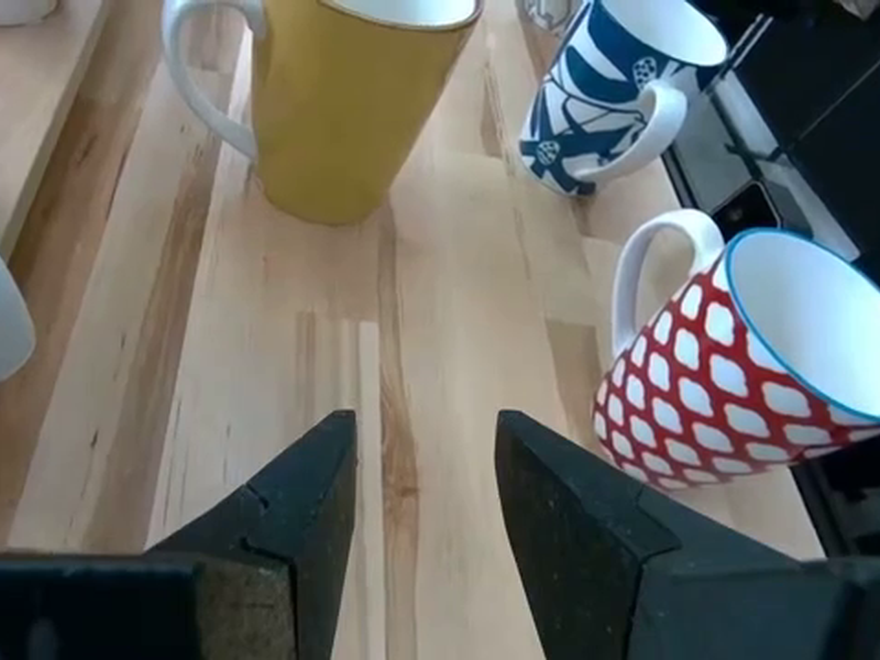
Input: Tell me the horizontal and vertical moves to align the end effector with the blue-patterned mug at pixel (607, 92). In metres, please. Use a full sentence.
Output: Centering the claw on the blue-patterned mug at pixel (607, 92) means moving it 0.112 m right and 0.070 m up.
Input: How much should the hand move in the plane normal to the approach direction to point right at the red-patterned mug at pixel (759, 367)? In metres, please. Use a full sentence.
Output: Aligning the claw with the red-patterned mug at pixel (759, 367) in the tool frame takes 0.119 m right and 0.023 m down.
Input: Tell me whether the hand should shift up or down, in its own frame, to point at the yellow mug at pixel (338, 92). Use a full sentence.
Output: In gripper coordinates, the vertical direction toward the yellow mug at pixel (338, 92) is up.
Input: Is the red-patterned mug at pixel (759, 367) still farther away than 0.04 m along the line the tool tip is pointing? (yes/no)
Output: Yes
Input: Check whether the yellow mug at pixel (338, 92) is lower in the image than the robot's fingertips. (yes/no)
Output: No.
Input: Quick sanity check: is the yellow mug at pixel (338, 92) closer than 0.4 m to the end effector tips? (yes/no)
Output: Yes
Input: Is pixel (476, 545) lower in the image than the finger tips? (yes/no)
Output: Yes.
